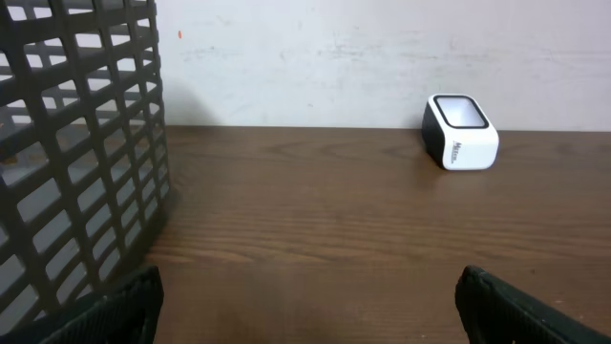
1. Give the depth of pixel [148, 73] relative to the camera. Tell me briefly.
About 280 millimeters.
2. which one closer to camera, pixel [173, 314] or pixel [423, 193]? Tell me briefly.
Looks like pixel [173, 314].
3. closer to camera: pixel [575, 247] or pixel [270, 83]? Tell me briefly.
Pixel [575, 247], it seems.
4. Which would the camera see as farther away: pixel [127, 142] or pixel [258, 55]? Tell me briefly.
Looks like pixel [258, 55].
